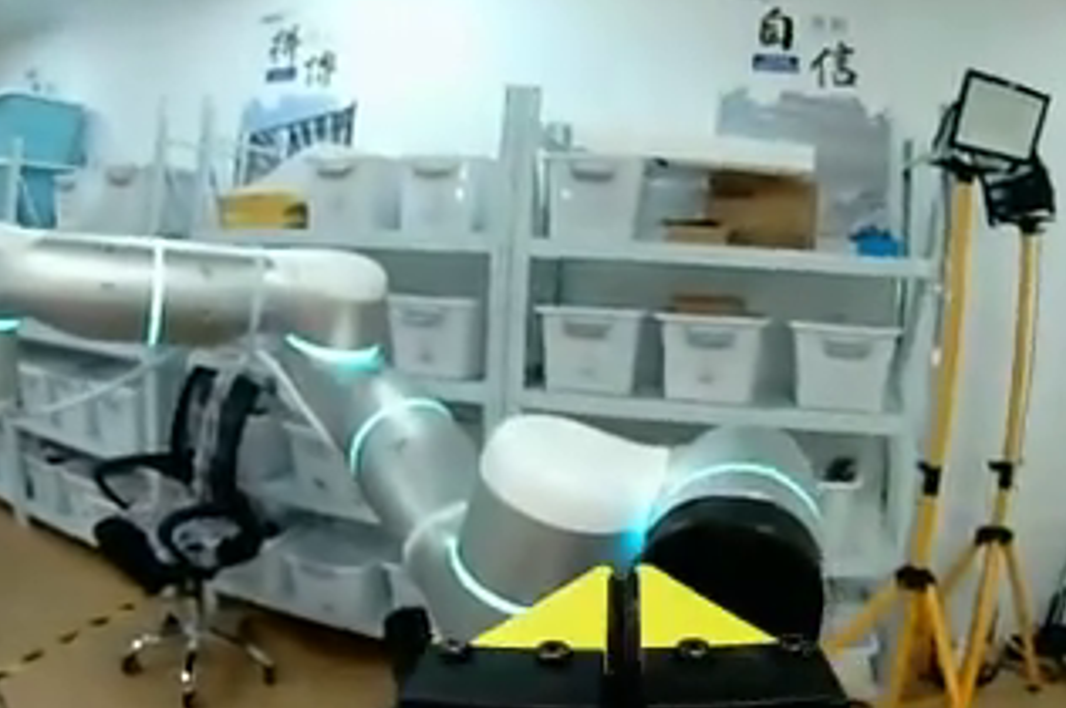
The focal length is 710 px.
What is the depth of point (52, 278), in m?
0.47
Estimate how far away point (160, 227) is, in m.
2.16
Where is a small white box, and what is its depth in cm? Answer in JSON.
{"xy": [595, 345], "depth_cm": 191.0}
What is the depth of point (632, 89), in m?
2.39
